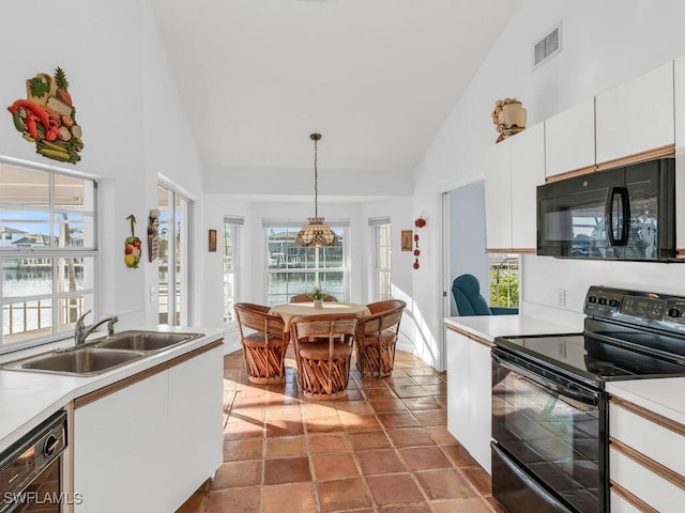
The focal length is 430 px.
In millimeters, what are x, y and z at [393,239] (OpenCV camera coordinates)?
(717, -234, 6137)

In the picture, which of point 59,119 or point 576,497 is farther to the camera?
point 59,119

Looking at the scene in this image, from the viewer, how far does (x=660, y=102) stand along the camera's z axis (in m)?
1.67

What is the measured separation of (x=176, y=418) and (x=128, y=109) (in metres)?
2.05

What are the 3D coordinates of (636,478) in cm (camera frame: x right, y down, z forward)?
(97, 73, 143)

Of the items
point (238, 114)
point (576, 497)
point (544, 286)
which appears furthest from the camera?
point (238, 114)

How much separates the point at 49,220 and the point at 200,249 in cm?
273

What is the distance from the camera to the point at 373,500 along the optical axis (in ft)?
8.02

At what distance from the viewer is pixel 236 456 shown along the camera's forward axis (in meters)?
2.97

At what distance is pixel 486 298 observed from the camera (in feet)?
20.8

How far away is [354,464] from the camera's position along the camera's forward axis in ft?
9.37

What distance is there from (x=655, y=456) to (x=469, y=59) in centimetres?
349

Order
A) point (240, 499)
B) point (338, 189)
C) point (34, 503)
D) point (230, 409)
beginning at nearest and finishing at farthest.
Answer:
point (34, 503), point (240, 499), point (230, 409), point (338, 189)

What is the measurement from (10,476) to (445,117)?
4570 millimetres

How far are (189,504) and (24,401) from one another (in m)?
1.35

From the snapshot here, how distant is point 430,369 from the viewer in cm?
506

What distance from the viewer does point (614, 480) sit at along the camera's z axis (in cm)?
153

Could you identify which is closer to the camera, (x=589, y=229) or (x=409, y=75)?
(x=589, y=229)

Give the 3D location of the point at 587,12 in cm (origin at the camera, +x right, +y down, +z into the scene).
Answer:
(144, -144, 255)

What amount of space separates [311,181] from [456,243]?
215 centimetres

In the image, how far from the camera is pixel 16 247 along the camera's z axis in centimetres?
224

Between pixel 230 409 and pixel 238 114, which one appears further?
pixel 238 114

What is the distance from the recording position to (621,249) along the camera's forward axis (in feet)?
6.09
